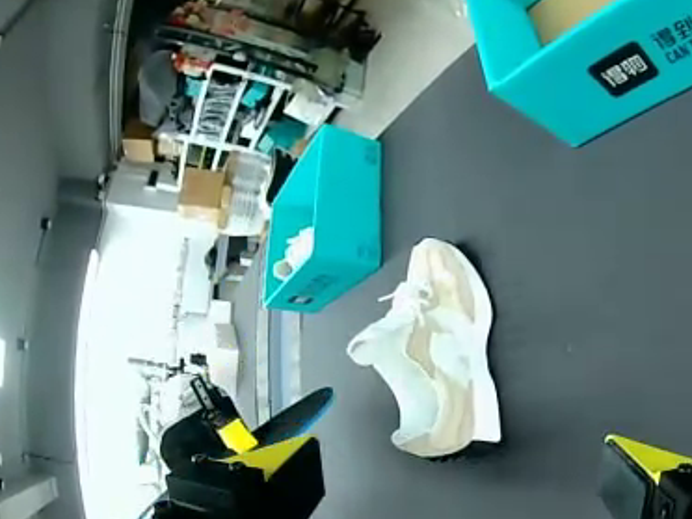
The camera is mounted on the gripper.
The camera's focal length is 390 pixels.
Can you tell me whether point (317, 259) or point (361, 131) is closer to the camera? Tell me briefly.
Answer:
Going with point (317, 259).
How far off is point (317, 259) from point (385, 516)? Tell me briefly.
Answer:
Just about 0.48 metres.
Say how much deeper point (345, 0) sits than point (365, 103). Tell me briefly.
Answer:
Close to 1.36 metres.
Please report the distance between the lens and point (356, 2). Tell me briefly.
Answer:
Depth: 4.52 metres.
